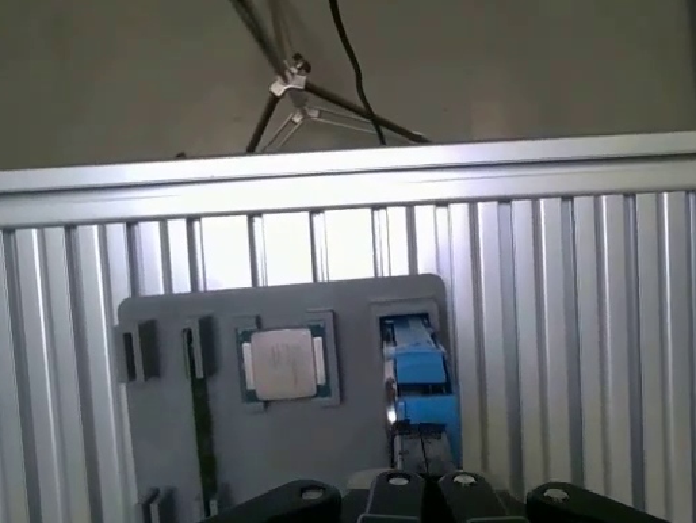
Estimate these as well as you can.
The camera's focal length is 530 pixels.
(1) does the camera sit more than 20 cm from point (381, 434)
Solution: Yes.
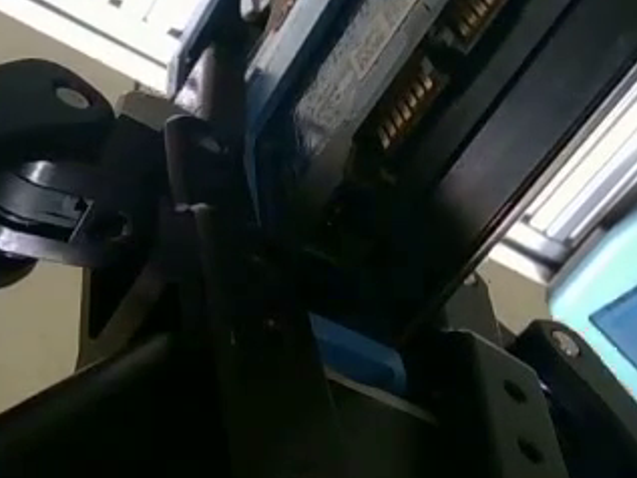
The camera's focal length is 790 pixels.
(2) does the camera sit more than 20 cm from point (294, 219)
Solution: No.
